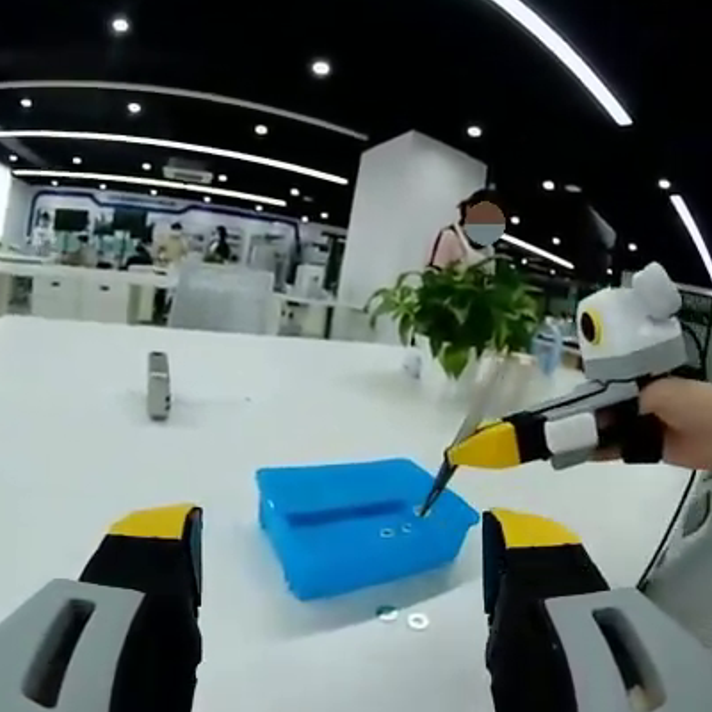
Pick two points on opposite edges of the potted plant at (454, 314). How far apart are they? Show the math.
True size ≈ 23.2 cm
Opposite edges: (448, 269), (464, 375)
Size in the image = √((464 − 448)² + (375 − 269)²) = 107 px
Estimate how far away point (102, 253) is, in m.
4.21
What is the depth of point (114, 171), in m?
4.18
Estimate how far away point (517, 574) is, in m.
0.07
